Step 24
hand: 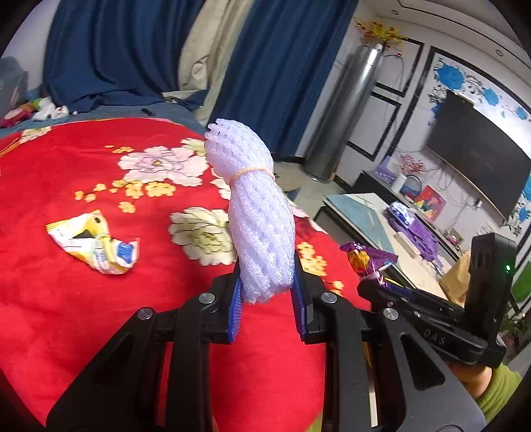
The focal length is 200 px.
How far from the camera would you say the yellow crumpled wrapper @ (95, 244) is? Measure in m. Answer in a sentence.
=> It's roughly 0.138 metres from the lens.
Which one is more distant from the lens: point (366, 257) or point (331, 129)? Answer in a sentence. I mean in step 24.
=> Point (331, 129) is more distant.
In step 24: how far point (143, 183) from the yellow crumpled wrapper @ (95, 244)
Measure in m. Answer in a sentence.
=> The distance is about 0.150 metres.
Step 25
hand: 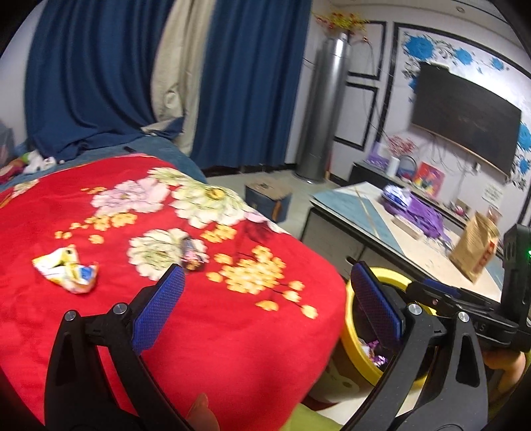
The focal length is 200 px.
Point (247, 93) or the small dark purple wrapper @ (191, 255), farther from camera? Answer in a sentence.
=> Point (247, 93) is more distant.
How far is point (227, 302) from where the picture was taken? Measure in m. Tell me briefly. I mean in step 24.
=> Maybe 0.075 metres.
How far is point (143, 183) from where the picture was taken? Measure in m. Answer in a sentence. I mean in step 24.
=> That's 0.267 metres.
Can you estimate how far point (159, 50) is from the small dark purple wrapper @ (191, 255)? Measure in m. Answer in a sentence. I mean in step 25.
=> That's roughly 1.573 metres.
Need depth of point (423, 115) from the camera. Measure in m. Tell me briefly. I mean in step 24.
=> Depth: 1.533 metres.
